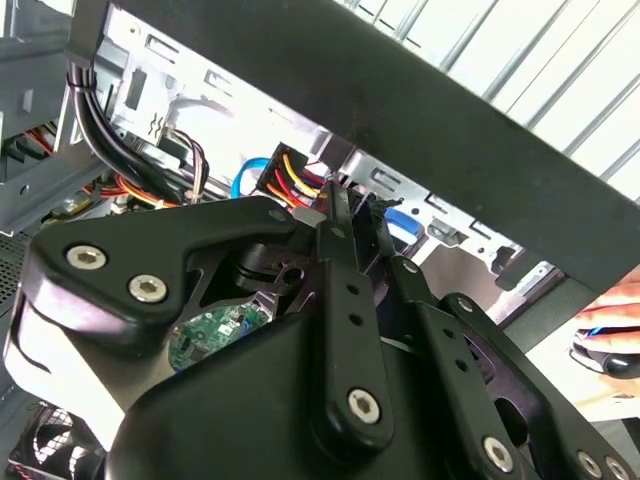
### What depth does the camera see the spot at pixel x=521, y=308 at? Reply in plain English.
Looks like 17.5 centimeters.

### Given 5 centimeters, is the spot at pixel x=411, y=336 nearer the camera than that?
nope

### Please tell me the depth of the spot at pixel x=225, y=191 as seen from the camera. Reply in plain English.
That's 34.7 centimeters.

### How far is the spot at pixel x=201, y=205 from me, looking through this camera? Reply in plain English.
It's roughly 10.0 centimeters from the lens.

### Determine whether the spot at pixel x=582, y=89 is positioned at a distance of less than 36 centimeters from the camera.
yep

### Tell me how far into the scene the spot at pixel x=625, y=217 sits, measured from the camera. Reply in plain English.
About 14.6 centimeters.

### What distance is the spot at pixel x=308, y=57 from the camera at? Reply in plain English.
That's 12.9 centimeters.

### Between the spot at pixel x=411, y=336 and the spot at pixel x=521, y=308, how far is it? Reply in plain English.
My estimate is 10.2 centimeters.

